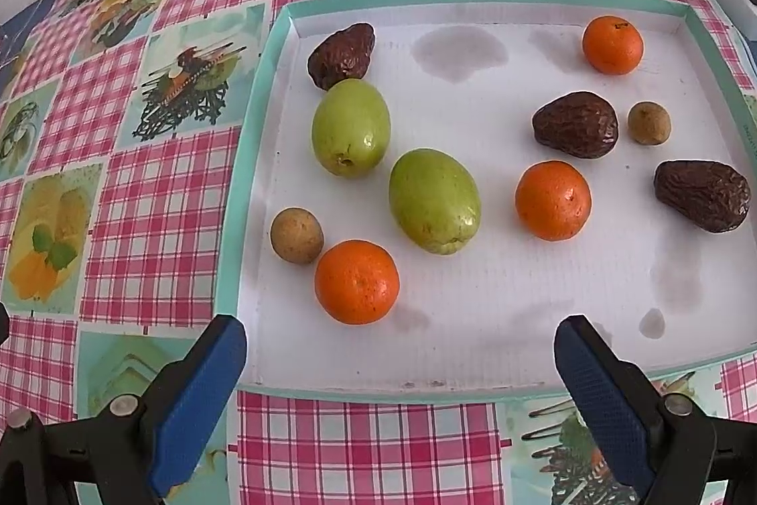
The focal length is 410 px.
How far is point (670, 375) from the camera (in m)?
0.141
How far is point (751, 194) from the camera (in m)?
0.176
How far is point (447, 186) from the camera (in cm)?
16.8
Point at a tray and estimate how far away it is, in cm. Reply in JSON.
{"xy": [475, 316], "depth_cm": 17.7}
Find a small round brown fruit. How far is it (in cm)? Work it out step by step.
Location: (297, 237)
Edge pixels: (296, 207), (296, 263)
Size in the image = 263 − 207 = 56 px
Physical size ≈ 2.6 cm
Depth = focal length × physical size ÷ size in the image = 410 × 2.6 ÷ 56 = 19.0 cm
